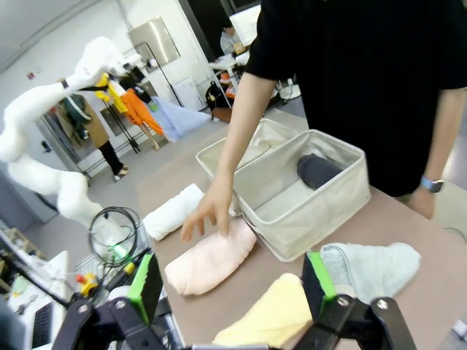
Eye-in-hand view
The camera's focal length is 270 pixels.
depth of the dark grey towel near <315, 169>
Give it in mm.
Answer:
I'd say 657 mm.
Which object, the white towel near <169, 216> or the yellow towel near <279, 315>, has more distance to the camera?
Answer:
The white towel, I'd say.
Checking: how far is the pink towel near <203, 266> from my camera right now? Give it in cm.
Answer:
The camera is 58.1 cm from the pink towel near <203, 266>.
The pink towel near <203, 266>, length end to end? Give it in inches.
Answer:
Looks like 8.8 in.
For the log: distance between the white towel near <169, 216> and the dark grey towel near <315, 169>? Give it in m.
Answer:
Roughly 0.447 m.
